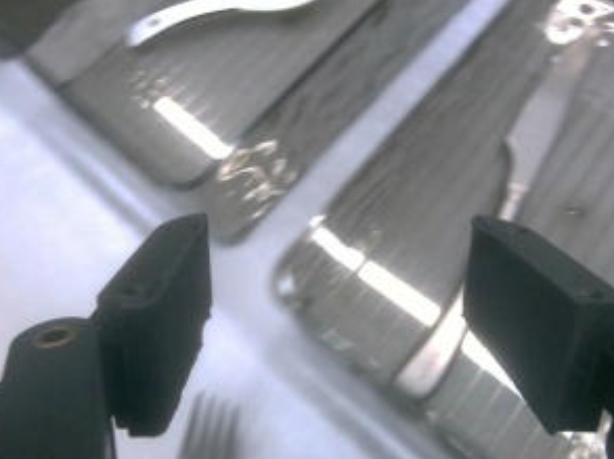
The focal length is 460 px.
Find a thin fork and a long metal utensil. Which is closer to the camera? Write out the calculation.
Thin fork: pixel (210, 441), depth ≈ 19.8 cm
Long metal utensil: pixel (533, 135), depth ≈ 24.1 cm
Comparison: 19.8 < 24.1
Answer: thin fork
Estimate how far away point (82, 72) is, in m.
0.272
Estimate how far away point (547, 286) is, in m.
0.072
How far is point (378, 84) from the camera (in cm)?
25.5
